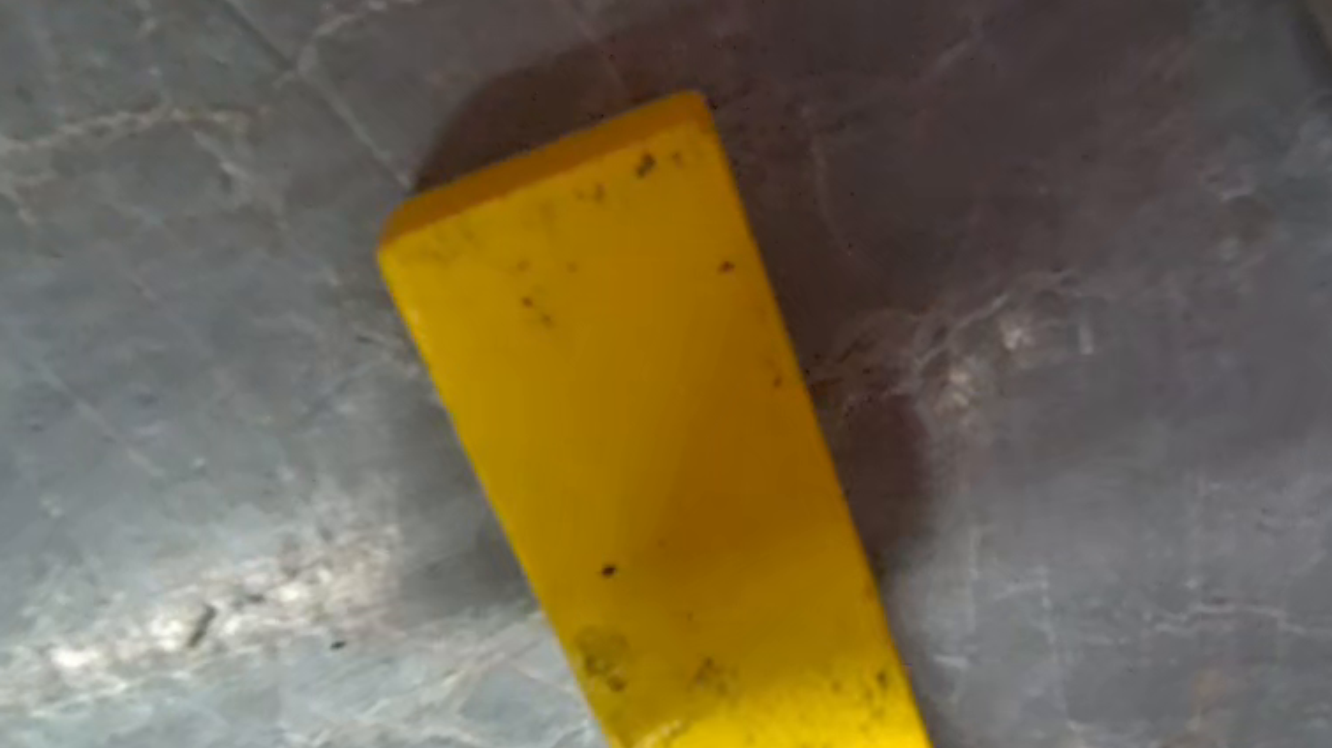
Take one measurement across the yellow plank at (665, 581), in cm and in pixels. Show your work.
True size ≈ 2.9 cm
Edge pixels: (552, 626), (845, 510)
Apparent size = √((845 − 552)² + (626 − 510)²) = 315 px
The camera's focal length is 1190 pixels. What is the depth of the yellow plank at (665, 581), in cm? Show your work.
Depth = focal length × true size ÷ apparent size = 1190 × 2.9 ÷ 315 = 11.0 cm
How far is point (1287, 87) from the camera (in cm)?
12.4
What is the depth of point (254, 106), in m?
0.108
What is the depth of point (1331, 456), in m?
0.139
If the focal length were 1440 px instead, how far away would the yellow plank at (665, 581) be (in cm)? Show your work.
Depth = focal length × true size ÷ apparent size = 1440 × 2.9 ÷ 315 = 13.3 cm
